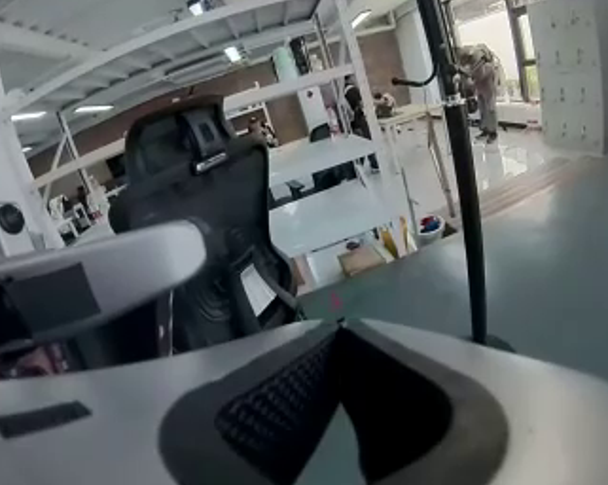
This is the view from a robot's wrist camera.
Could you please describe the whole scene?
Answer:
The scene is a bright indoor workspace viewed at a tilt, with light-coloured equipment with dark openings in the foreground and a black office chair behind it. White shelving stands beyond the chair, and a dark pole rises from the greenish floor on the right. In the background, there are ceiling lights, a person near a window and a pale cabinet.
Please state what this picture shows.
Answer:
The picture shows a tilted view of a bright indoor workspace with a black office chair, white shelving and a dark upright pole, seen past light-coloured equipment in the foreground.
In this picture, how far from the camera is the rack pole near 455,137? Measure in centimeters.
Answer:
55 centimetres
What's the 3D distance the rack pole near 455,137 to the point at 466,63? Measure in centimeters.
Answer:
402 centimetres
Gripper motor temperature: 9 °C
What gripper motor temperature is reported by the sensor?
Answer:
The reported gripper motor temperature is 9 °C.
